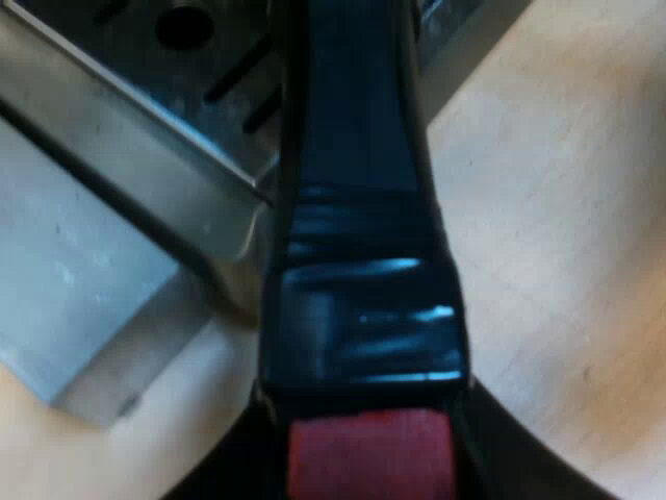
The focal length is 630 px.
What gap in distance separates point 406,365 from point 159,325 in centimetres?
14.0

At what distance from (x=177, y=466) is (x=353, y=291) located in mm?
159

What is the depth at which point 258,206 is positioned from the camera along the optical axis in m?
0.185

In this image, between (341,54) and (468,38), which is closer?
(341,54)

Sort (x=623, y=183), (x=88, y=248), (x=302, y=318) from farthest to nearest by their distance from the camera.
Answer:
(x=623, y=183)
(x=88, y=248)
(x=302, y=318)

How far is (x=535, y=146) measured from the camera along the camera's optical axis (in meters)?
0.255

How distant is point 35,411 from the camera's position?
218 millimetres

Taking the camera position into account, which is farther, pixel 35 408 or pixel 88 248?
pixel 35 408

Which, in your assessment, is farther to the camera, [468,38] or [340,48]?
[468,38]

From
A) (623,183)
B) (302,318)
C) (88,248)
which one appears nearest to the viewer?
(302,318)

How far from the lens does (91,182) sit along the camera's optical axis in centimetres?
19.9

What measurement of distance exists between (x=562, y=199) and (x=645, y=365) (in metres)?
0.068

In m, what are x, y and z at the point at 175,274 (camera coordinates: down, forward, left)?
(0.002, 0.185, 0.049)

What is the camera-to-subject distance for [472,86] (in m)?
0.266

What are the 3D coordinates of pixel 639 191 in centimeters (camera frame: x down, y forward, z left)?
(-2.9, 24.7, -11.6)

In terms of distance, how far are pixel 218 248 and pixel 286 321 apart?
0.116m

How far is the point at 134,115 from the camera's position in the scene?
0.648ft

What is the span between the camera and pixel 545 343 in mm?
225

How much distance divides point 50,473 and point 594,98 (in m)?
0.249

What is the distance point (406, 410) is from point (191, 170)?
13.6cm

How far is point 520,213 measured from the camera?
9.61 inches

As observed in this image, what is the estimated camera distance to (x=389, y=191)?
0.082 metres

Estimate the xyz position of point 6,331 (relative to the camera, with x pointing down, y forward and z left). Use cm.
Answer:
(1.8, 17.6, 9.3)
